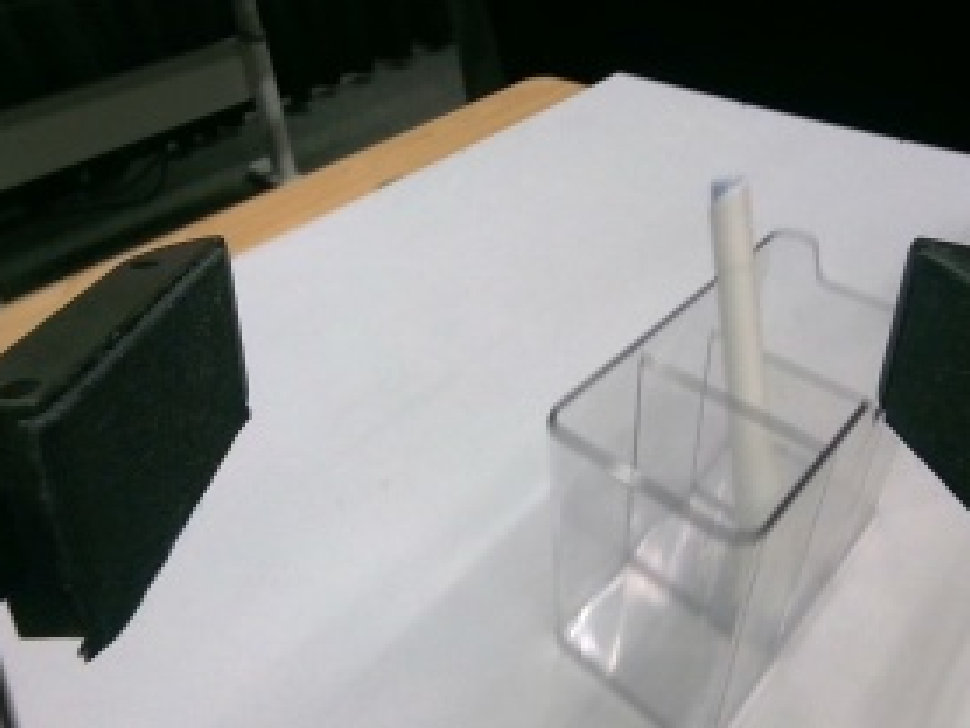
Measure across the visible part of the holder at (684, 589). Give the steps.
Actual size ≈ 15.2 cm
Edge pixels: (579, 655), (836, 288)
Apparent size = √((836 − 579)² + (655 − 288)²) = 448 px
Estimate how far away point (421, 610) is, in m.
0.272
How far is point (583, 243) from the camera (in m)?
0.468
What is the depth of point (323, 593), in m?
0.280
